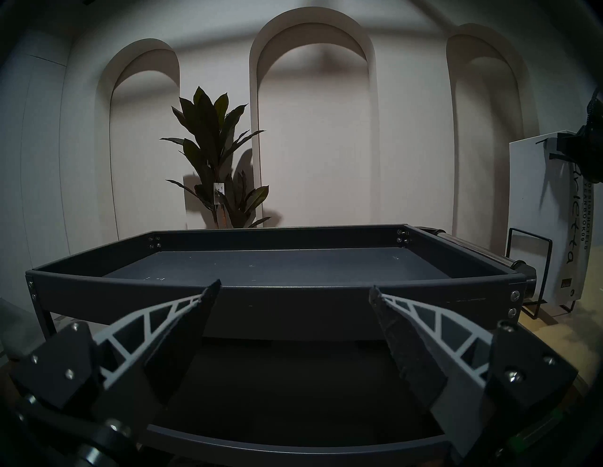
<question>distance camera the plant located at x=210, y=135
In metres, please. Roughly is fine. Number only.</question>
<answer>1.2</answer>
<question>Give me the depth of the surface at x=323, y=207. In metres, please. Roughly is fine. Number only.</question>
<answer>1.6</answer>
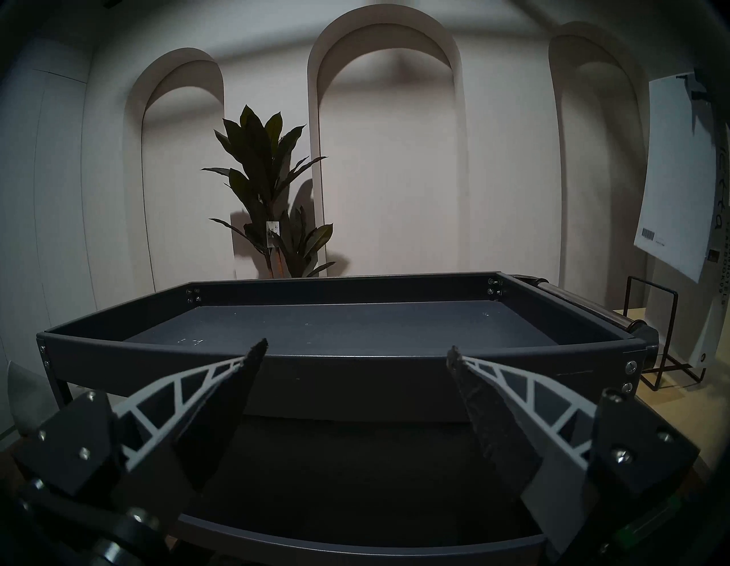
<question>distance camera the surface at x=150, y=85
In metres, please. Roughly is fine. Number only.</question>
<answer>1.5</answer>
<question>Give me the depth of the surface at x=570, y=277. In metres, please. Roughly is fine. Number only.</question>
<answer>1.5</answer>
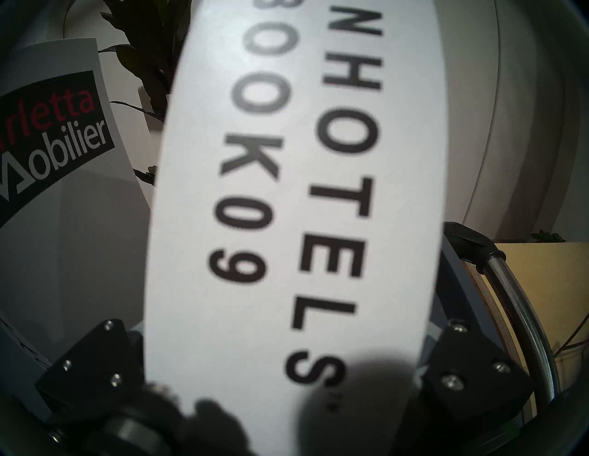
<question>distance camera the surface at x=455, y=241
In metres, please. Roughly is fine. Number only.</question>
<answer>0.2</answer>
